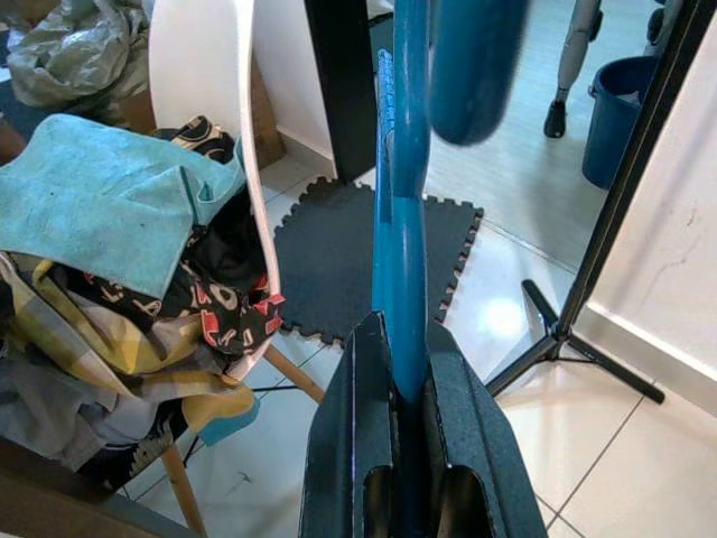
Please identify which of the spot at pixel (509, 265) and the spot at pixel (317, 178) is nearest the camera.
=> spot at pixel (509, 265)
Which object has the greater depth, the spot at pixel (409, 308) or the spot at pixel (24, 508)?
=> spot at pixel (24, 508)
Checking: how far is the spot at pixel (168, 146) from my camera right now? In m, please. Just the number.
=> 0.536
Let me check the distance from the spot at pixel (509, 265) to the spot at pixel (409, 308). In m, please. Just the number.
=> 1.126
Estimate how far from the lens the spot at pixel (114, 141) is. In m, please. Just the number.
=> 0.544
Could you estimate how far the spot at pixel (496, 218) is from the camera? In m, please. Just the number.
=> 1.251
